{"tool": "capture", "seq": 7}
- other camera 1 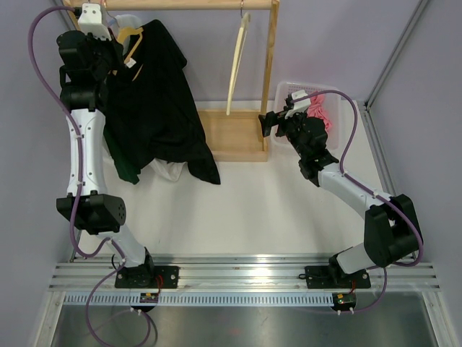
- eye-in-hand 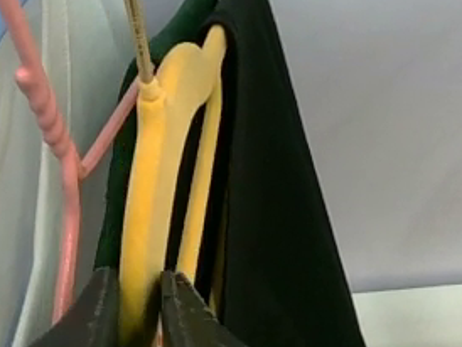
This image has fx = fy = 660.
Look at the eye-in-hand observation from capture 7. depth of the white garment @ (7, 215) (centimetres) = 21.1
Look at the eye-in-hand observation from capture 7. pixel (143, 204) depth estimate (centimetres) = 14.0
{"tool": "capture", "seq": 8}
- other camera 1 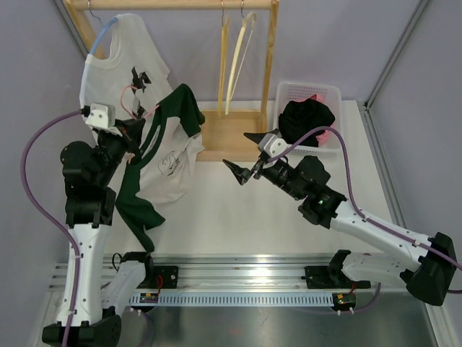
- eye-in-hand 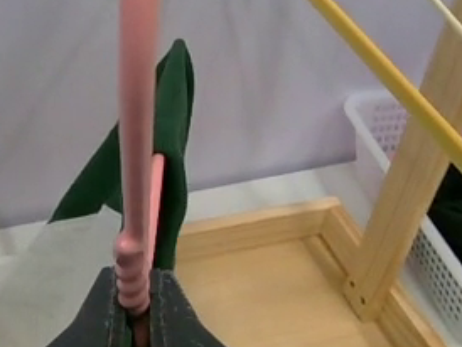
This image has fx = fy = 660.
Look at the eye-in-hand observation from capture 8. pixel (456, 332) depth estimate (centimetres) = 67.2
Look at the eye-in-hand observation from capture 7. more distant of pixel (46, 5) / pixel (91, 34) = pixel (91, 34)
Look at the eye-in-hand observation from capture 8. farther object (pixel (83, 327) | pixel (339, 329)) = pixel (339, 329)
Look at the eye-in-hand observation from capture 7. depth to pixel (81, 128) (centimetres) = 23.1
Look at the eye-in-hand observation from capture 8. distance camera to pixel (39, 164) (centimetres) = 70.1
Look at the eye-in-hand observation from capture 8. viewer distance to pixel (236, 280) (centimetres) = 70.7
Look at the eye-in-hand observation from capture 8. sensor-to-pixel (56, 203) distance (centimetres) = 74.4
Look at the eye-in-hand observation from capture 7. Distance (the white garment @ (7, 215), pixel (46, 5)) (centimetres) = 6.9
